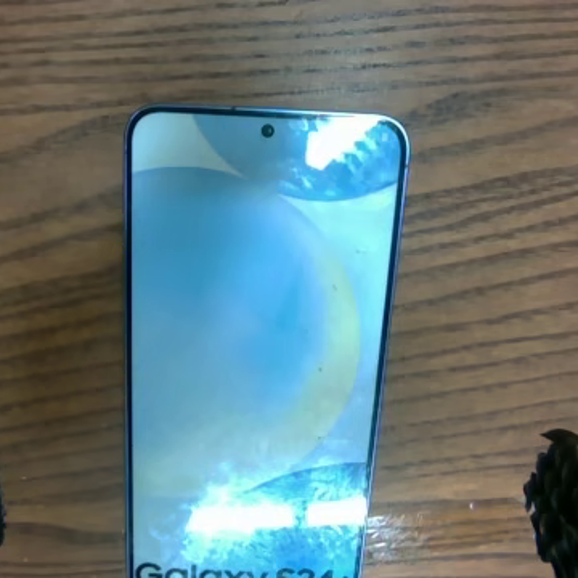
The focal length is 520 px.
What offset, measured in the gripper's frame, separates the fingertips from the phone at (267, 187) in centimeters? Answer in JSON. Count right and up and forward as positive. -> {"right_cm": 0.5, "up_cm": 3.5, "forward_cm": 6.6}
